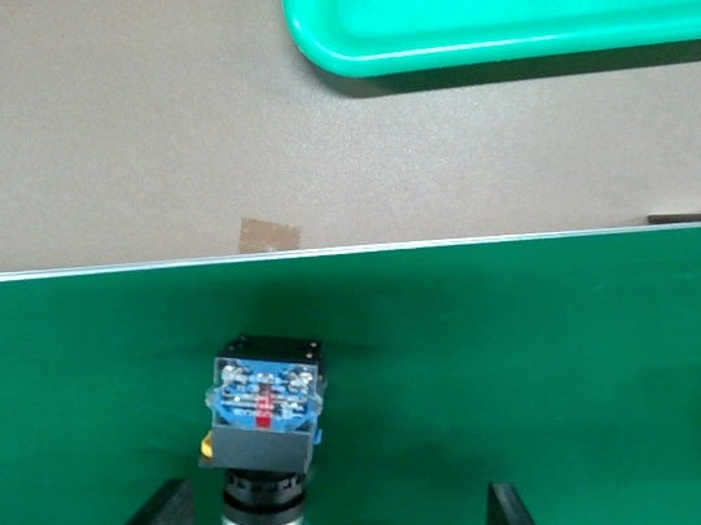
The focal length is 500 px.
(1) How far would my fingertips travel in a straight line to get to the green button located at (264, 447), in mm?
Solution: 31
